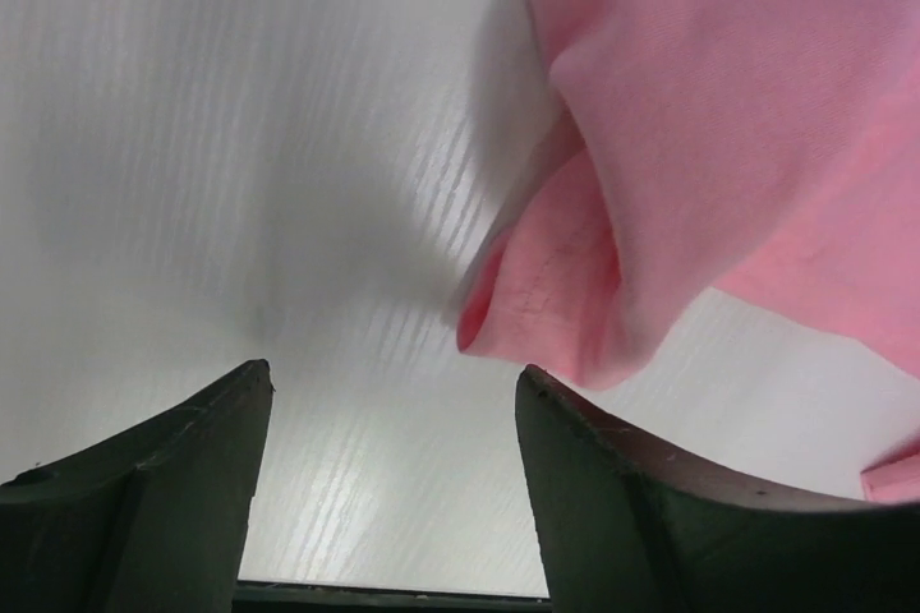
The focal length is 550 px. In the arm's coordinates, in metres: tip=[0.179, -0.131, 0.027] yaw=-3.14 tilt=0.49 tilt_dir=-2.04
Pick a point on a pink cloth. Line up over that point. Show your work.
Pink cloth: at (720, 152)
Where the gripper would land: (374, 348)
Error right in the image: about 0.063 m
Error up in the image: about 0.062 m
Image right, in the arm's axes = (cos(yaw), sin(yaw)) = (cos(-3.14), sin(-3.14)) = (-1.000, -0.002)
Image up, in the arm's axes = (-sin(yaw), cos(yaw)) = (0.002, -1.000)
Move = error right * image right + error up * image up = 0.063 * (-1.000, -0.002) + 0.062 * (0.002, -1.000) = (-0.063, -0.062) m
Goal = tip + move = (0.179, -0.131) + (-0.063, -0.062) = (0.116, -0.193) m
Distance to move = sqrt((-0.063)^2 + (-0.062)^2) = 0.088 m
Lined up already (within 0.02 m)? 0.088 >= 0.02, so no
